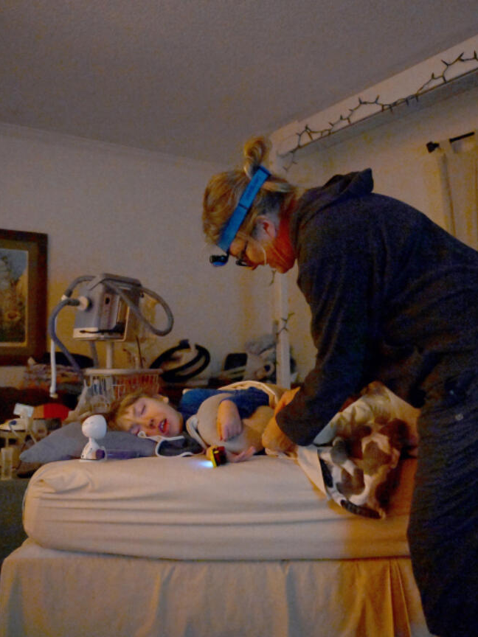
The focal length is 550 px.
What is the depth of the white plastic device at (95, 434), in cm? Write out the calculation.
Edge pixels: (95, 414), (93, 460)
Actual size ≈ 13.5 cm
Size in the image = √((95 − 93)² + (460 − 414)²) = 46 px
Depth = focal length × actual size ÷ size in the image = 550 × 13.5 ÷ 46 = 161.4 cm
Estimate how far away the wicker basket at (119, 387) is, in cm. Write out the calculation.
Edge pixels: (82, 391), (159, 390)
Actual size ≈ 32.2 cm
Size in the image = √((159 − 82)² + (391 − 390)²) = 77 px
Depth = focal length × actual size ÷ size in the image = 550 × 32.2 ÷ 77 = 230.0 cm
